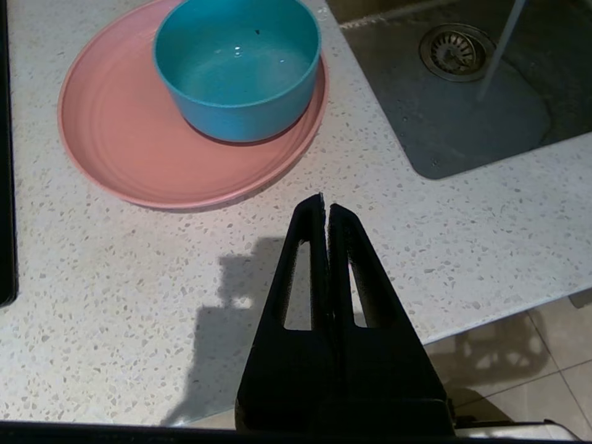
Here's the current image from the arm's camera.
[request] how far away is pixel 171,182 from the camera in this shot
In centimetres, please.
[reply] roughly 29.3 centimetres
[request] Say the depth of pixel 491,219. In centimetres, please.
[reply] roughly 27.8 centimetres
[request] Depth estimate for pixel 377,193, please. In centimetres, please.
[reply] roughly 28.8 centimetres
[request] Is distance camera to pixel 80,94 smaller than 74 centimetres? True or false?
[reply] true
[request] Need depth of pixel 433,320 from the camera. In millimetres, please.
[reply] roughly 252 millimetres
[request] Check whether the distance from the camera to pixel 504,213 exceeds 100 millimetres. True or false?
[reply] true
